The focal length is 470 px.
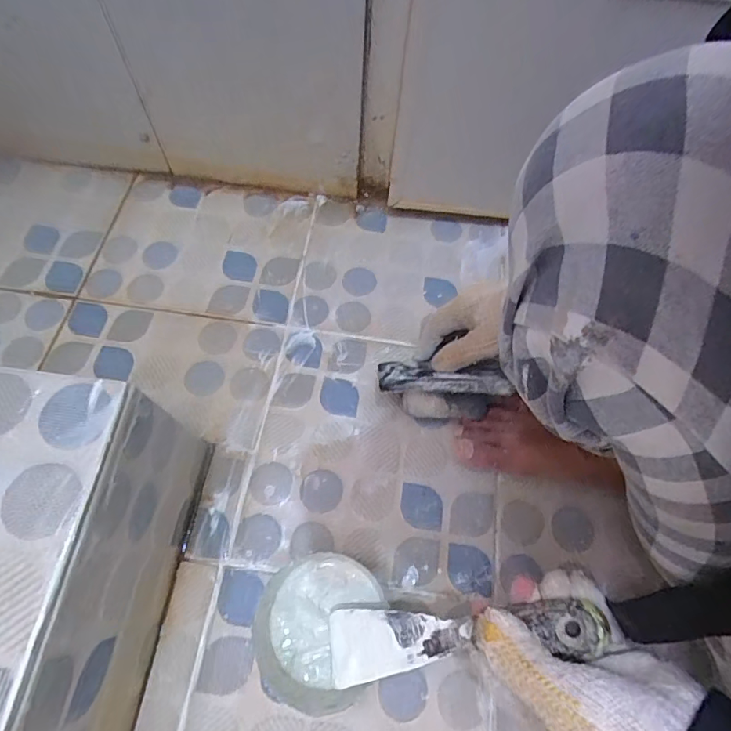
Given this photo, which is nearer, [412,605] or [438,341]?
[412,605]

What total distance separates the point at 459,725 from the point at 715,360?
0.39 meters

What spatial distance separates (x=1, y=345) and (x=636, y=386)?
2.021ft

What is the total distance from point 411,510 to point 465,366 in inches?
5.98

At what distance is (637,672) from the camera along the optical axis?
0.26m

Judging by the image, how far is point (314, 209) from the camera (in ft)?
2.00

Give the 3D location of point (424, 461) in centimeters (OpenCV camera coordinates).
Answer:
(6.1, 9.8, 48.6)

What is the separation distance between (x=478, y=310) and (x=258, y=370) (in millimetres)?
248

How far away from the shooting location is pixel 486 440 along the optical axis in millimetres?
472

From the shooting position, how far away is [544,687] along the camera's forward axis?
24.3cm

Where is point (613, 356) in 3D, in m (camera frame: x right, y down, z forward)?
(0.097, -0.004, 0.180)

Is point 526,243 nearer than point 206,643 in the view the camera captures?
Yes

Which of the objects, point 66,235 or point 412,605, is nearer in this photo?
point 412,605

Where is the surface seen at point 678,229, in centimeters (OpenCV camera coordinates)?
(10.7, -4.7, 15.5)

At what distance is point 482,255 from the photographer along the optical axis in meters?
0.59

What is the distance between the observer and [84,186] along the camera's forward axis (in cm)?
62.9

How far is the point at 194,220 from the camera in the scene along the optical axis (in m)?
0.61

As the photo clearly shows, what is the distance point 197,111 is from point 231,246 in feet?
0.51

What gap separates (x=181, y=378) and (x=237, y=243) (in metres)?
0.18

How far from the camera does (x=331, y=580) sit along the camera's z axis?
0.42 metres

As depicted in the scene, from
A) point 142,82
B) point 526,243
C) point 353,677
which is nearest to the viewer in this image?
point 526,243

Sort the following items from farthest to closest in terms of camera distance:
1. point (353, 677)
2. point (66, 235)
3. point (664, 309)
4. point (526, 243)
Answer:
1. point (66, 235)
2. point (353, 677)
3. point (526, 243)
4. point (664, 309)

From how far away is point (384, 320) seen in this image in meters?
0.55
